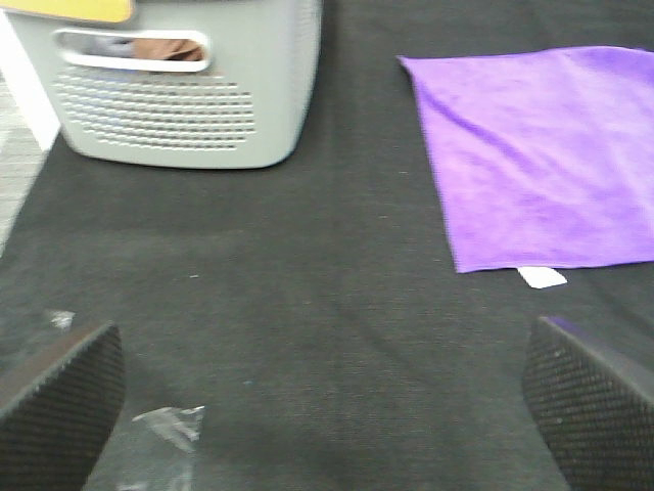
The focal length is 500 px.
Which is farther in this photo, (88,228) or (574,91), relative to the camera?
(574,91)

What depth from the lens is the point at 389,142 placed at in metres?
0.538

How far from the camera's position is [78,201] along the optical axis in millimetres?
482

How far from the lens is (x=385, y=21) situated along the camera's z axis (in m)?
0.693

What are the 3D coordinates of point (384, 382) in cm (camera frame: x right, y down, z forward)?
(4.4, 11.6, 37.1)

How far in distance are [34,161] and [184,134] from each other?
0.580ft

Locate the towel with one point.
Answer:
(541, 153)

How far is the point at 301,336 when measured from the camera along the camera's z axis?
0.394m

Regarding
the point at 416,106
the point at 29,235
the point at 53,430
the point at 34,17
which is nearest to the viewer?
the point at 53,430

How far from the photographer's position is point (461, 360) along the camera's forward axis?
0.382 m

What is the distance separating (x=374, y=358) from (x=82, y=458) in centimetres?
29.9

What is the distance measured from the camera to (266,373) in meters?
0.374

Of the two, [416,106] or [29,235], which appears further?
[416,106]

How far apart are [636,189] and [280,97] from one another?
13.87 inches

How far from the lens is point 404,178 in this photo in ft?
1.653

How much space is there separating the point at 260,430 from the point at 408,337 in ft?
0.426

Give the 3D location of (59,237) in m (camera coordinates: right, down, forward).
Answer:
(-0.237, 0.013, 0.455)

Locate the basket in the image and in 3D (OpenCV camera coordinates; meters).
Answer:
(184, 91), at (-0.117, -0.110, 0.423)

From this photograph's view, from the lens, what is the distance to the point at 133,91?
424 millimetres
